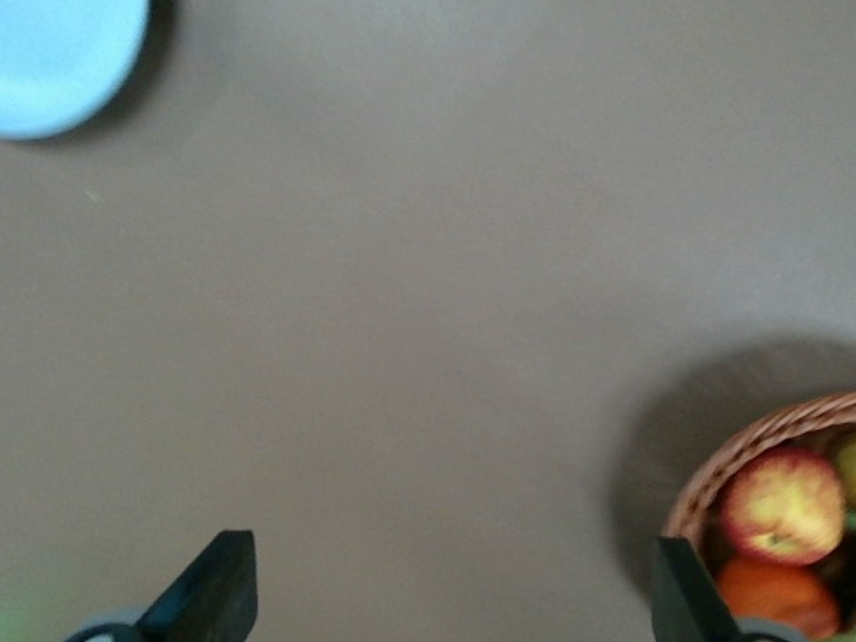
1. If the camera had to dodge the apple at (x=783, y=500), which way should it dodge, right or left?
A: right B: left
B
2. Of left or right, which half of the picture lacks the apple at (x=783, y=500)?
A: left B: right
A
